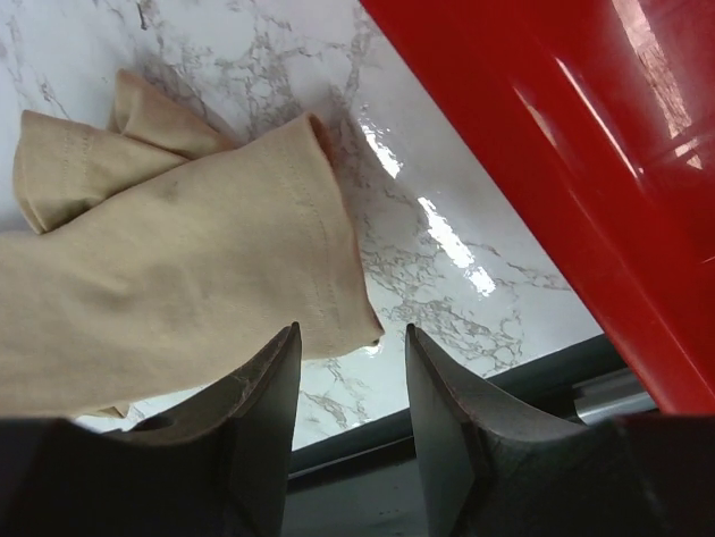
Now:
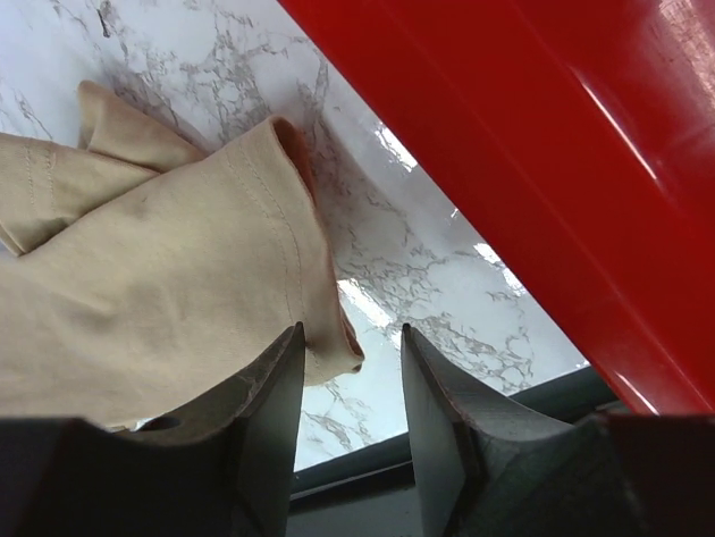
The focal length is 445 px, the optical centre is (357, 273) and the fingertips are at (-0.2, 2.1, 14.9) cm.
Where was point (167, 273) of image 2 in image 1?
[191, 254]
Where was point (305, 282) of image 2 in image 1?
[332, 264]
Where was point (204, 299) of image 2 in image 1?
[229, 279]
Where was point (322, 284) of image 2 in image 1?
[349, 266]
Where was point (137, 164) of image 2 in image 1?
[169, 150]
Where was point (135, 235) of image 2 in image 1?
[162, 217]
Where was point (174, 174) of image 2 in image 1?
[207, 161]
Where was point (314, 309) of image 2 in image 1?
[340, 288]
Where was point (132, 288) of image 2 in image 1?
[152, 269]
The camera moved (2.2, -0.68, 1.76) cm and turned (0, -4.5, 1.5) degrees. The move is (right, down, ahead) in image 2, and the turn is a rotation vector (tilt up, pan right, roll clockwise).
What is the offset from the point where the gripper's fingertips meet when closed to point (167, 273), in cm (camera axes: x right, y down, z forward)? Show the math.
In image 1: (191, 254)
Lens distortion: small
Without the rotation = (191, 254) rotated by (0, 4.5, -1.5) degrees = (229, 258)
Parallax in x = 229 - 167 = 62 px
Pixels from centre = 229 - 357 = -128 px
Depth = (focal length * move right - pixels from centre * move ahead) / parallax = (445 * 2.2 - (-128) * 1.76) / 62 = (979 - (-225.28)) / 62 = 1204.28 / 62 = 19.4 cm
Right of the camera = (x - centre x) * depth / focal length = (167 - 357) * 19.4 / 445 = -8.3 cm
Down from the camera = (y - centre y) * depth / focal length = (273 - 273) * 19.4 / 445 = 0.0 cm
From the fingertips = (right, down, depth) - fingertips = (-8.3, 0.0, 19.4) - (-0.2, 2.1, 14.9) = (-8.1, -2.1, 4.5) cm
Between the fingers? no
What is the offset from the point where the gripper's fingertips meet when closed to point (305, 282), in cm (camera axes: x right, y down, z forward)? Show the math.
In image 1: (332, 264)
Lens distortion: small
Without the rotation = (332, 264) rotated by (0, 4.5, -1.5) degrees = (367, 264)
Parallax in x = 367 - 305 = 62 px
Pixels from centre = 367 - 357 = 10 px
Depth = (focal length * move right - pixels from centre * move ahead) / parallax = (445 * 2.2 - 10 * 1.76) / 62 = (979 - 17.6) / 62 = 961.4 / 62 = 15.5 cm
Right of the camera = (x - centre x) * depth / focal length = (305 - 357) * 15.5 / 445 = -1.8 cm
Down from the camera = (y - centre y) * depth / focal length = (282 - 273) * 15.5 / 445 = 0.3 cm
From the fingertips = (right, down, depth) - fingertips = (-1.8, 0.3, 15.5) - (-0.2, 2.1, 14.9) = (-1.6, -1.8, 0.6) cm
Between the fingers? no
